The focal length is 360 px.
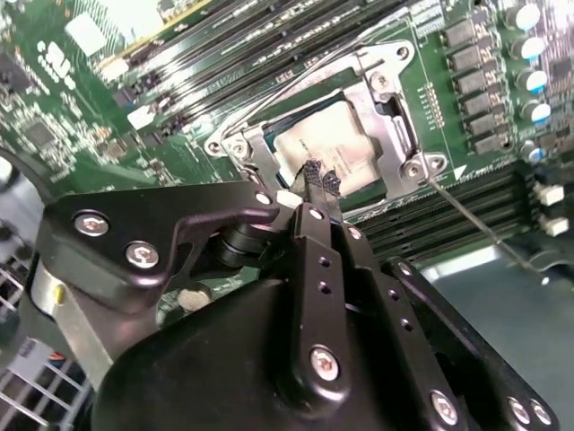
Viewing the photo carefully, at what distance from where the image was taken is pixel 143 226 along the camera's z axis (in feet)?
0.25

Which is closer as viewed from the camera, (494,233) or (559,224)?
(559,224)

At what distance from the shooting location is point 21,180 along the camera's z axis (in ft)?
0.67

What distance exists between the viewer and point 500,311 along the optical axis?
17.2 centimetres

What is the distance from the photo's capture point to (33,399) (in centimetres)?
20.4

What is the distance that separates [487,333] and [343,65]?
5.49 inches

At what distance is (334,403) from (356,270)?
48 millimetres

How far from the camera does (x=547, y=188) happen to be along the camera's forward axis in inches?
6.40

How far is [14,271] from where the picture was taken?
22.3cm

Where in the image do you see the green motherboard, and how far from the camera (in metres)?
(54, 100), 0.164 metres

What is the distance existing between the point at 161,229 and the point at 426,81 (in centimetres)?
13.1

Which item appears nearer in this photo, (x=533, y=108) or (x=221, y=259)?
(x=221, y=259)

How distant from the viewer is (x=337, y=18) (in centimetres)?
14.0

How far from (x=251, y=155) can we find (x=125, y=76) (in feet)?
0.20

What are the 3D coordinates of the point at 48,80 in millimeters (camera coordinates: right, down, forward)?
(-107, -60, 159)

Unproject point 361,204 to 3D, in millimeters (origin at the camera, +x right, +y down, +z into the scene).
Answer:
(40, -5, 186)

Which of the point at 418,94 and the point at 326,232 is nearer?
the point at 326,232

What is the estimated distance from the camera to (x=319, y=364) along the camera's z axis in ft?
0.20
